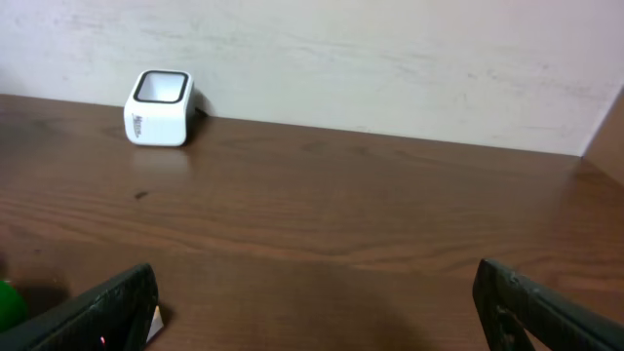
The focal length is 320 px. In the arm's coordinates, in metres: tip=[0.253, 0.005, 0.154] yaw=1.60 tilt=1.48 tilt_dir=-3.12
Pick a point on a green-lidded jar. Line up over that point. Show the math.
Green-lidded jar: pixel (18, 307)
Going straight down, the gripper lands: below the picture
Offset right in the picture: about -0.188 m
Offset up in the picture: about 0.074 m
Picture right, in the arm's axes = (cos(yaw), sin(yaw)) = (cos(1.60), sin(1.60)) = (-0.029, 1.000)
Picture up, in the arm's axes = (-sin(yaw), cos(yaw)) = (-1.000, -0.029)
Move = offset right * picture right + offset up * picture up = -0.188 * (-0.029, 1.000) + 0.074 * (-1.000, -0.029) = (-0.069, -0.190) m
Target = tip + move = (0.253, 0.005) + (-0.069, -0.190) = (0.184, -0.185) m
Length of the move = sqrt((-0.069)^2 + (-0.190)^2) = 0.202 m
Already lined up (within 0.02 m)? 0.202 >= 0.02, so no
